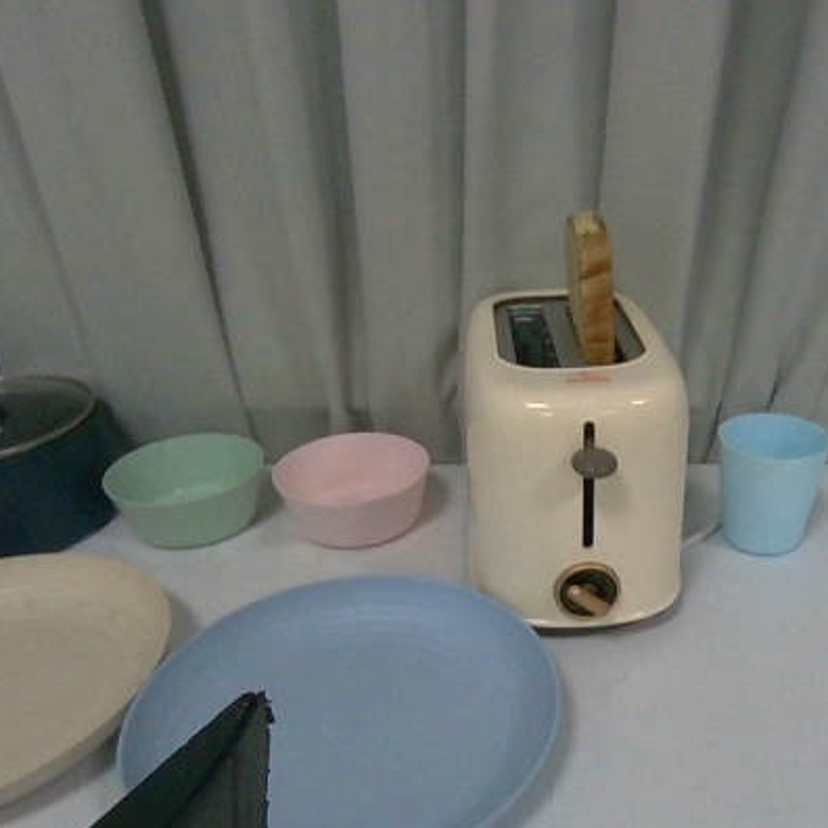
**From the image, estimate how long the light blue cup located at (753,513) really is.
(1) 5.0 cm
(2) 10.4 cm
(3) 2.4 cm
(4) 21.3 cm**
(2)

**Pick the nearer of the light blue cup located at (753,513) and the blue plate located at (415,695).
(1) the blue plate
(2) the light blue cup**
(1)

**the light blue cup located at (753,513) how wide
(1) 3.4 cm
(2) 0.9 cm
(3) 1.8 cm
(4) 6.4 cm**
(4)

